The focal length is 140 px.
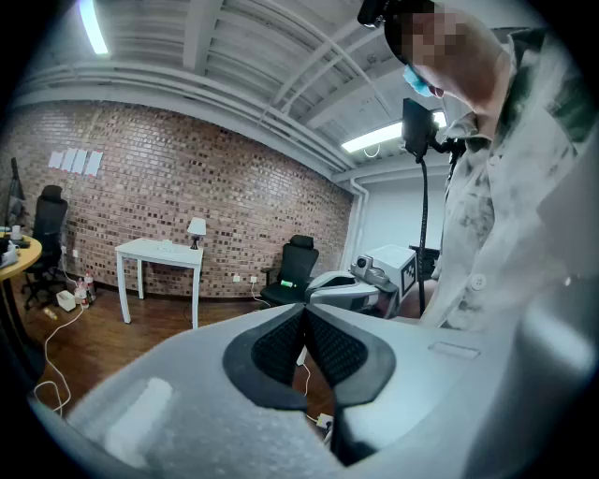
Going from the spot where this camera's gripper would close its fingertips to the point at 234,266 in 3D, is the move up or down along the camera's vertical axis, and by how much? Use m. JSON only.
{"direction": "down", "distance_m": 0.269}

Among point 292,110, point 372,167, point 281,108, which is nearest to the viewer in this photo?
point 281,108

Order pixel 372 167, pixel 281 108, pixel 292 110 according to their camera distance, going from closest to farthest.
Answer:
1. pixel 281 108
2. pixel 292 110
3. pixel 372 167

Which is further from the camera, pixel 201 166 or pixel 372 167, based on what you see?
pixel 372 167

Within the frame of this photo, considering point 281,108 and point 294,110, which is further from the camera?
point 294,110

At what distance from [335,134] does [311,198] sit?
1000 millimetres

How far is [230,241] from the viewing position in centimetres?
149.7

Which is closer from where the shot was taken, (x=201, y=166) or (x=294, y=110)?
(x=201, y=166)

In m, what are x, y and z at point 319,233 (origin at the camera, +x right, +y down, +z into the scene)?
(0.289, -0.085, 2.224)

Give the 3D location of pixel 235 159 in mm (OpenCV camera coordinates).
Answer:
(-743, -894, 1382)

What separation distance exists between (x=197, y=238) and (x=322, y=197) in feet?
5.84

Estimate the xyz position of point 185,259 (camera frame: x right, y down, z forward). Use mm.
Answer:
(-879, 159, 892)

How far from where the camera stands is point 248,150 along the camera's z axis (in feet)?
4.73

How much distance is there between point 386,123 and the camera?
123.0 centimetres

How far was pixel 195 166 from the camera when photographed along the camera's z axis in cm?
116.2

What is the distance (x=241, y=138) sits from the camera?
137.4 cm

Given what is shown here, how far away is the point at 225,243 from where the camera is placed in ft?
4.80

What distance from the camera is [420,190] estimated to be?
1577 mm

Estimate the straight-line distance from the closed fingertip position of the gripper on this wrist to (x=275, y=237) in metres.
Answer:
1.73

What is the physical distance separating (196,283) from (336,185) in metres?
2.35

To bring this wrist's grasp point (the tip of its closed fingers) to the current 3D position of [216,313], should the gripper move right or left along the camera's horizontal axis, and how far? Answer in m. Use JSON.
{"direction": "left", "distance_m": 0.916}

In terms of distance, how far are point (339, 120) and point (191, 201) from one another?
1951 millimetres

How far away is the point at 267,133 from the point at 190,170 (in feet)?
3.33

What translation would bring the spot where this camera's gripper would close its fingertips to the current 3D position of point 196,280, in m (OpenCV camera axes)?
(-0.835, 0.273, 0.826)

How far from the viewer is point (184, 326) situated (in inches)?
37.14

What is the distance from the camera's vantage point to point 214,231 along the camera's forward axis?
1.39 meters

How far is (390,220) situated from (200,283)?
2.63 meters
